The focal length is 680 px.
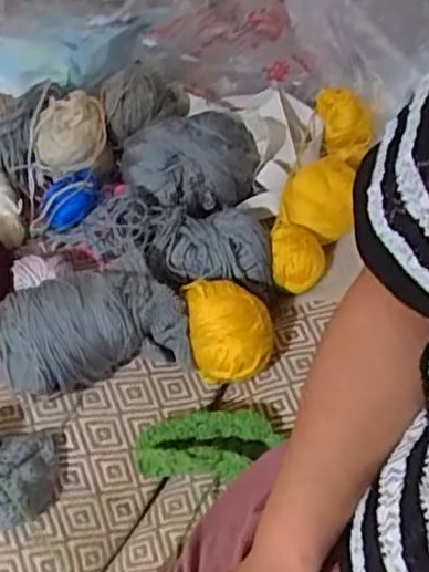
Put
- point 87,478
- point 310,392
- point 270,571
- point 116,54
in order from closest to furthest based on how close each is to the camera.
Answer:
1. point 270,571
2. point 310,392
3. point 87,478
4. point 116,54

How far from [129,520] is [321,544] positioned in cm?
20.7

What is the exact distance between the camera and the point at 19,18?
80.3cm

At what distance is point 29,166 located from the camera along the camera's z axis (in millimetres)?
685

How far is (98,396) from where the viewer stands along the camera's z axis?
56.7 centimetres

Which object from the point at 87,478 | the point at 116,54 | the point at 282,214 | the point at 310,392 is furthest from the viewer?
the point at 116,54

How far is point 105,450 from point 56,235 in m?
0.219

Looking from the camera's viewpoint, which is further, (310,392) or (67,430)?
(67,430)

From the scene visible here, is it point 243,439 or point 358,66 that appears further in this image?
point 358,66

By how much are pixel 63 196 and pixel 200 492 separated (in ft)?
0.983

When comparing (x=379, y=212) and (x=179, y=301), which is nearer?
(x=379, y=212)

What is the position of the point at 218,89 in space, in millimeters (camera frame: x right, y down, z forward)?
(3, -227, 823)

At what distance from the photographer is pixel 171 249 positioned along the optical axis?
624mm

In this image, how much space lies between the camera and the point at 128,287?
1.870ft

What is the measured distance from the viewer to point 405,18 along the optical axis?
2.380 feet

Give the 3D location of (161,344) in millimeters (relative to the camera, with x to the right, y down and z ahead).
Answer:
(-45, 50, 578)

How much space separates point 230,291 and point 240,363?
0.202 ft

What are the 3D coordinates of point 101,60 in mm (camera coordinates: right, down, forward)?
(-132, -259, 809)

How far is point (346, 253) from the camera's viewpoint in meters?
0.657

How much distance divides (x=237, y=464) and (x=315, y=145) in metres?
0.368

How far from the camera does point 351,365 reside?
0.417 metres

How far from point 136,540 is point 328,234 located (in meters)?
0.334

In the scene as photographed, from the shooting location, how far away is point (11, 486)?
50.2 centimetres
